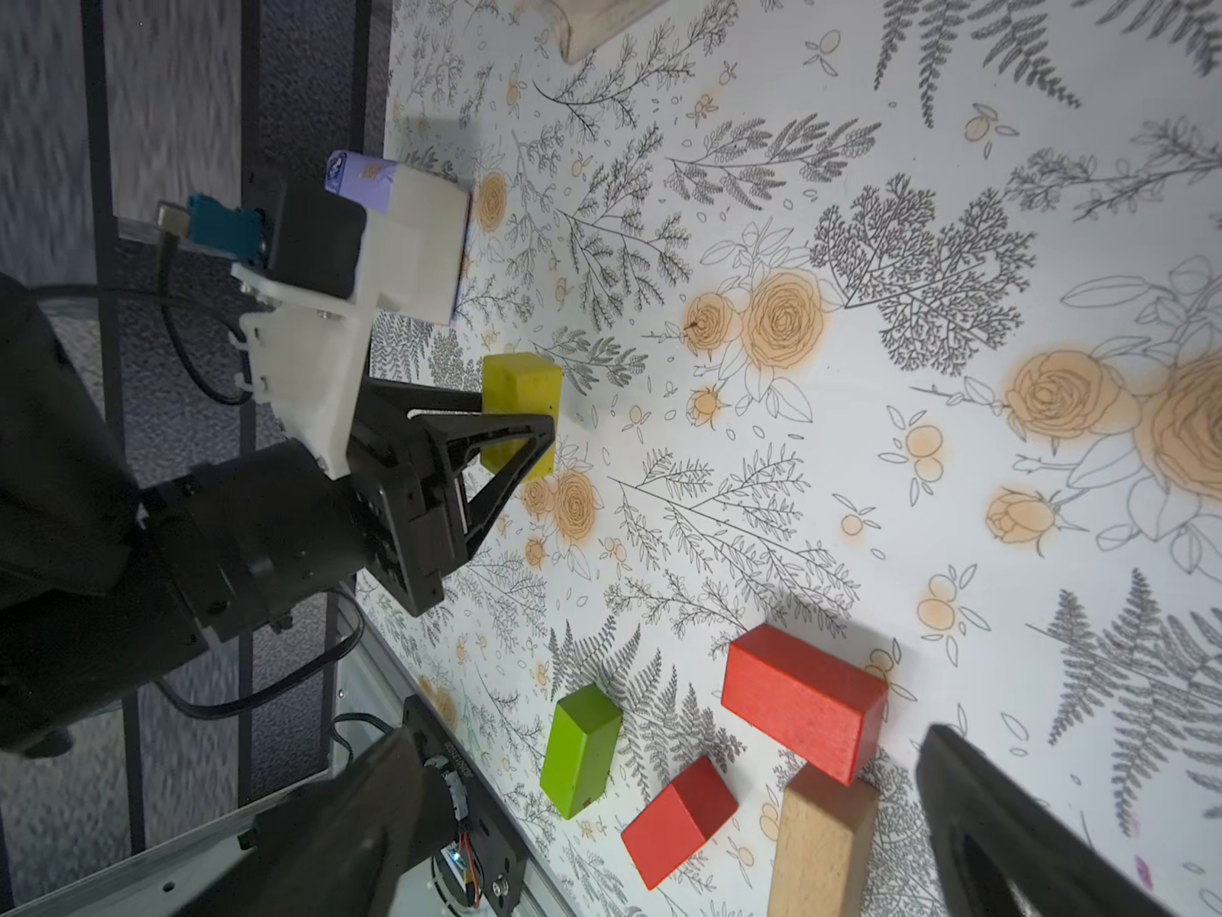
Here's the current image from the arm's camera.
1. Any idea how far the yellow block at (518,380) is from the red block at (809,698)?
18.5 cm
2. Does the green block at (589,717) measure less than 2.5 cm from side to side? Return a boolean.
false
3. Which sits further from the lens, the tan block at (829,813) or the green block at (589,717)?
the green block
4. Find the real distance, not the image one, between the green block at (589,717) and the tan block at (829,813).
14.9 cm
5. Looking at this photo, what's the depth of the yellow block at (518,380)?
25.3 cm
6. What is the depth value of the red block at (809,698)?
19.9 cm
